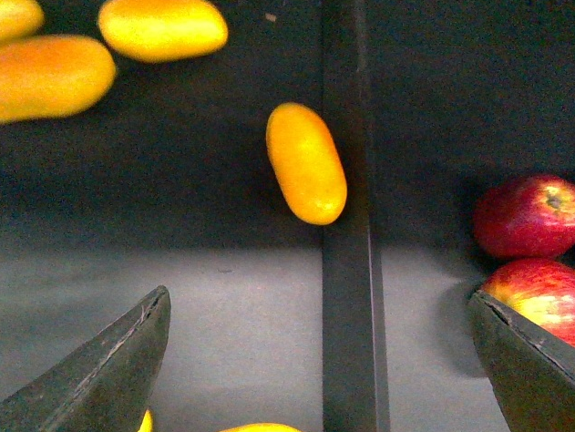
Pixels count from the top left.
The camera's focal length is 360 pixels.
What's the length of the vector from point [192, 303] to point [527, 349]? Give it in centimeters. approx. 25.4 centimeters
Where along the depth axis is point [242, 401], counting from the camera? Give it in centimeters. approx. 26.8 centimeters
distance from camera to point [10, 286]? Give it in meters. approx. 0.277 meters
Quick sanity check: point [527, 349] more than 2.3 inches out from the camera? yes
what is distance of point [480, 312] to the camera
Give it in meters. approx. 0.093 meters
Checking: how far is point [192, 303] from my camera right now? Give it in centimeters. approx. 29.2 centimeters
